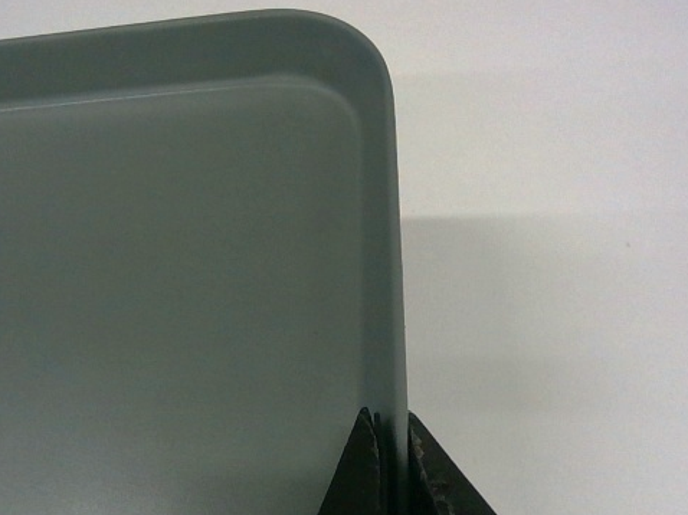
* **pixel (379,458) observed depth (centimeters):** 8.3
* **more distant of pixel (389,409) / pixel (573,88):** pixel (573,88)
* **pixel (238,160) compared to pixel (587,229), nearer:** pixel (238,160)
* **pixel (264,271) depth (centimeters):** 12.9
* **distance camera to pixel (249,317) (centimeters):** 12.2
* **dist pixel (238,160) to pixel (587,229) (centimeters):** 15.9
